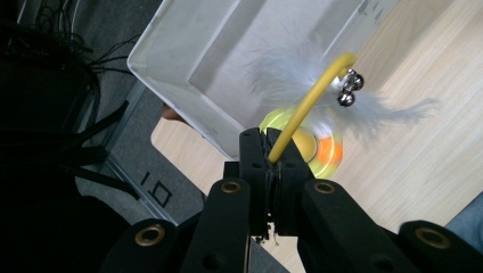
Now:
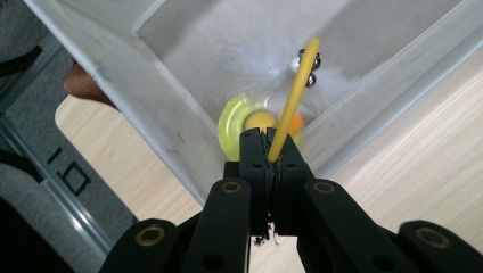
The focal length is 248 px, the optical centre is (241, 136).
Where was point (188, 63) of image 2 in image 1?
[220, 92]
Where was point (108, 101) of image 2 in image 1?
[182, 119]
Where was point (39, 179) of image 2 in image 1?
[137, 197]
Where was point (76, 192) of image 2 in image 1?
[163, 205]
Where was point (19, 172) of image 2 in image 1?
[124, 194]
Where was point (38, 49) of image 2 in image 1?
[125, 103]
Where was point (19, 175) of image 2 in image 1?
[124, 196]
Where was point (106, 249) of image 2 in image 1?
hidden
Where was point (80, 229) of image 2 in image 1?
hidden
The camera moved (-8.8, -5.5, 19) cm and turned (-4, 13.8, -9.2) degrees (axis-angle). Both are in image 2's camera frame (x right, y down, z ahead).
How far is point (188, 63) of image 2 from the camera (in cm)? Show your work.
In image 1: (220, 92)
Lens distortion: small
Corrected for the turn = (220, 92) rotated by (4, -13.8, 9.2) degrees = (166, 63)
Shift in x = 166 - 188 = -22 px
Pixels from centre = 166 - 241 = -75 px
Depth = (focal length * move right - pixels from centre * move ahead) / shift = (248 * (-8.8) - (-75) * 19) / (-22) = (-2182.4 - (-1425)) / (-22) = -757.4 / (-22) = 34.4 cm
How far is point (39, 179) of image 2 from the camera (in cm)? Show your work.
In image 1: (137, 197)
Lens distortion: small
Corrected for the turn = (137, 197) rotated by (4, -13.8, 9.2) degrees = (51, 162)
Shift in y = 162 - 179 = -17 px
Pixels from centre = 162 - 136 = 26 px
Depth = (focal length * move down - pixels from centre * move ahead) / shift = (248 * (-5.5) - 26 * 19) / (-17) = (-1364 - 494) / (-17) = -1858 / (-17) = 109.3 cm
